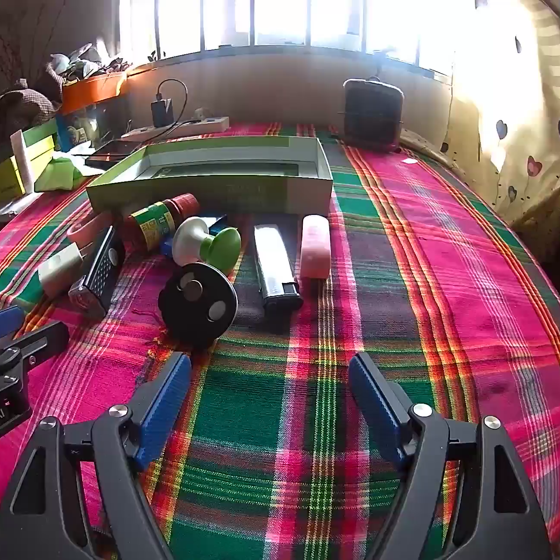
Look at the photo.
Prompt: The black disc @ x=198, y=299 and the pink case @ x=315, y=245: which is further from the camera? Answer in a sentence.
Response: Of the pair the black disc @ x=198, y=299 and the pink case @ x=315, y=245, the one farther out is the pink case.

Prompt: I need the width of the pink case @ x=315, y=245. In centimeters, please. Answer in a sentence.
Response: The physical width of the pink case @ x=315, y=245 comes out to 1.8 cm.

